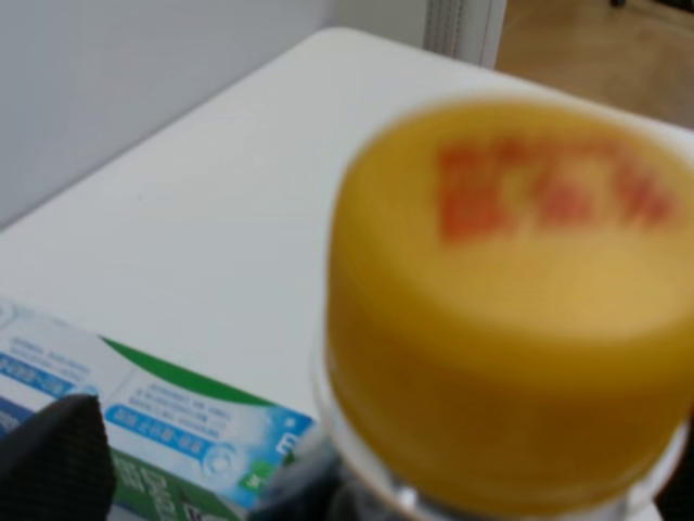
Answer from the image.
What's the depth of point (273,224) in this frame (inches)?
Depth: 16.4 inches.
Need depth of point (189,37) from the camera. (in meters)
Looks like 0.484 meters.
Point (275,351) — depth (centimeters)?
34.0 centimeters or so.
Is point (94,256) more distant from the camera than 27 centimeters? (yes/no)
yes
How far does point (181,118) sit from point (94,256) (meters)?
roughly 0.163 meters
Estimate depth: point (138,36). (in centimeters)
That's 44.0 centimeters.
